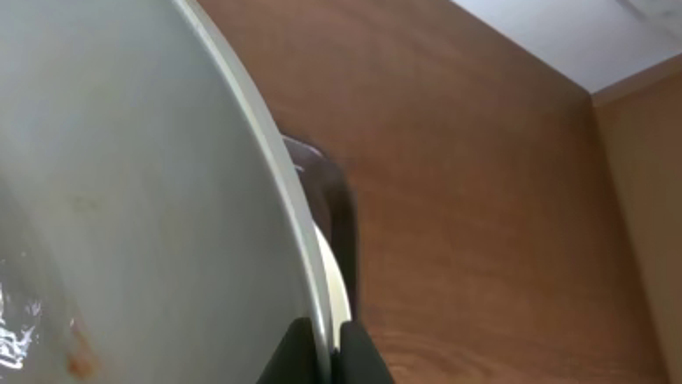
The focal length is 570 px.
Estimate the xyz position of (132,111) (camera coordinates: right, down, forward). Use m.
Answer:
(-0.044, -0.017, 0.119)

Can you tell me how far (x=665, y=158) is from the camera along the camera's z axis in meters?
0.79

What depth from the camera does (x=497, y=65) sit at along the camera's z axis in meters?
0.70

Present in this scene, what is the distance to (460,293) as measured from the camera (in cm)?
49.4

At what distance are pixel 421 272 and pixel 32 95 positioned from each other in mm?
376

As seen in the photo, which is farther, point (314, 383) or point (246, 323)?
point (246, 323)

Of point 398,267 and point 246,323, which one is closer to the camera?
point 246,323

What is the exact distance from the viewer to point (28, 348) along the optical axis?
14.2 cm

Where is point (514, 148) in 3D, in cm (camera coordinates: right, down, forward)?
(19.7, -5.1, 65.2)

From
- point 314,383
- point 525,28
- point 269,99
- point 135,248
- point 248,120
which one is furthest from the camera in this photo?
point 525,28

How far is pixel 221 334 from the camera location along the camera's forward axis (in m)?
0.12

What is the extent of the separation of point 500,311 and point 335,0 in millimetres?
320

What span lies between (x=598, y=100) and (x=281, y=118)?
2.076ft

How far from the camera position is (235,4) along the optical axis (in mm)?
426

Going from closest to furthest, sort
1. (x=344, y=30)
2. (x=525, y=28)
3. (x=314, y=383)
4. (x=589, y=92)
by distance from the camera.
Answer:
(x=314, y=383) < (x=344, y=30) < (x=525, y=28) < (x=589, y=92)

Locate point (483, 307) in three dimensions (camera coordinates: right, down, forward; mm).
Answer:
(123, 100, 510)

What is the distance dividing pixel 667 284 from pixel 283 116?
0.59 metres

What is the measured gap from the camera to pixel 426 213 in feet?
1.65

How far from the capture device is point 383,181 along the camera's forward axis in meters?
0.47

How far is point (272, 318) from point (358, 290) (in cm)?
29.7

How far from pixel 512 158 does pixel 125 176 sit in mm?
569

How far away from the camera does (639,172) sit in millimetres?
805

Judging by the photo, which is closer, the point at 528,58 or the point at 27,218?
the point at 27,218
